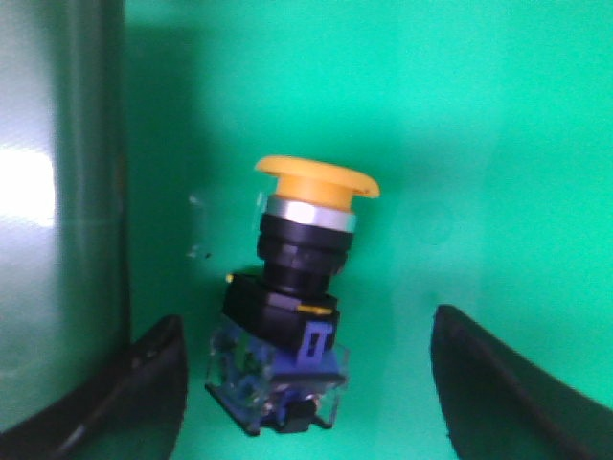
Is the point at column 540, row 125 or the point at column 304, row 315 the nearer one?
the point at column 304, row 315
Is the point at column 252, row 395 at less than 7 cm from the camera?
no
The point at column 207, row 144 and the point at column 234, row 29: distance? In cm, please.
4.0 cm
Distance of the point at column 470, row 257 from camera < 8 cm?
no
